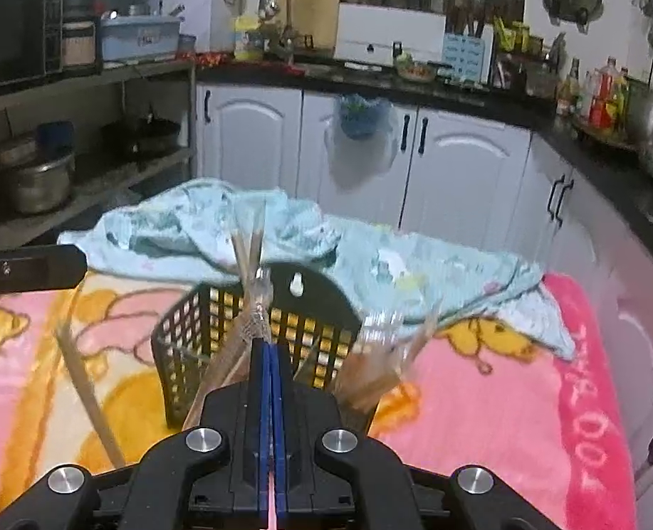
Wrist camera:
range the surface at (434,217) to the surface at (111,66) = 121.4 cm
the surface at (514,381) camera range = 46.4 cm
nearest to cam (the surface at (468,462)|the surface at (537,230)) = The surface at (468,462)
